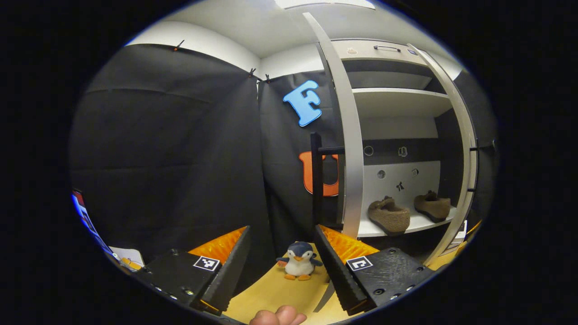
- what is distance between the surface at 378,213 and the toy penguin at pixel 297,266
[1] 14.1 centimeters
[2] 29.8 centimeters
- [2] 29.8 centimeters
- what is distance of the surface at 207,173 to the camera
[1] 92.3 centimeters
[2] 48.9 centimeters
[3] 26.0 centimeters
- [2] 48.9 centimeters
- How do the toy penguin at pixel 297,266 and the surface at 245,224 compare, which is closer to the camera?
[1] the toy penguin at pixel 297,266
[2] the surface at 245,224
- [1] the toy penguin at pixel 297,266
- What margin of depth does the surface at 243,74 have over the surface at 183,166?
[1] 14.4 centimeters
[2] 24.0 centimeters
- [2] 24.0 centimeters
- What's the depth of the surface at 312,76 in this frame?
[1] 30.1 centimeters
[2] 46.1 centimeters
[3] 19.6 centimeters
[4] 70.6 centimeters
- [4] 70.6 centimeters
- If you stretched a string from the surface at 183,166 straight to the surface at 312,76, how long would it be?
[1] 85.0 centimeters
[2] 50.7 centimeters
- [1] 85.0 centimeters
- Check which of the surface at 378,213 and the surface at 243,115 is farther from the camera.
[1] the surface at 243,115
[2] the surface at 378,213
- [1] the surface at 243,115
